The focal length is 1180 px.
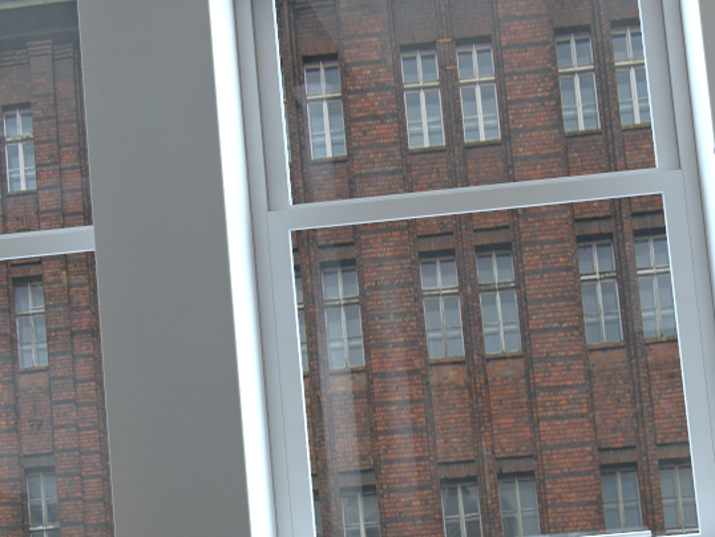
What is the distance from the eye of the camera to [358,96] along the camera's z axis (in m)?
3.85

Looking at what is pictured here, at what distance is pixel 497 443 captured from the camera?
12.0 feet

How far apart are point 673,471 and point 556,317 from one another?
1.96 ft

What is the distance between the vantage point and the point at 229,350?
3470 millimetres

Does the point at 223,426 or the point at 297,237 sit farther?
the point at 297,237

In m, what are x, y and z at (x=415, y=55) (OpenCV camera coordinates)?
(0.19, -0.69, 3.83)

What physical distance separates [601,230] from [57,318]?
1.77 m

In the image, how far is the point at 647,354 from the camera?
3.62 m

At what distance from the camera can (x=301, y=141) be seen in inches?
152

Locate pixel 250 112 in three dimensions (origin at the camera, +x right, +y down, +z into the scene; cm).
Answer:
(-34, -50, 385)

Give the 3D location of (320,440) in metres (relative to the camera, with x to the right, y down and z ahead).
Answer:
(-0.11, 0.54, 3.75)

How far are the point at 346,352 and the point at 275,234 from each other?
441mm

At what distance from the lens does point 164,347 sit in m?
3.50

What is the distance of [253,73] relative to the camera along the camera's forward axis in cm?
386

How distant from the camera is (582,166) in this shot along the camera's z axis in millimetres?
3729

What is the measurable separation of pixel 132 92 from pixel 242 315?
739 millimetres

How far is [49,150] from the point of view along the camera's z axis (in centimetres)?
398

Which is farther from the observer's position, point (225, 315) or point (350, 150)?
point (350, 150)

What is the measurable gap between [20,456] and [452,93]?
5.94ft

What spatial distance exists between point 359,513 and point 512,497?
0.48 meters
